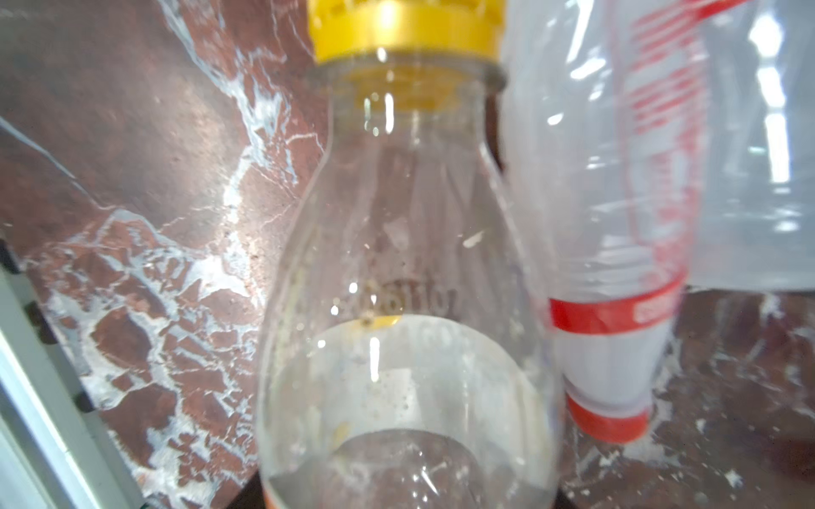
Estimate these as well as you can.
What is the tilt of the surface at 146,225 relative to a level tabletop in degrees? 0°
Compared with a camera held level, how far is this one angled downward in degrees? 76°
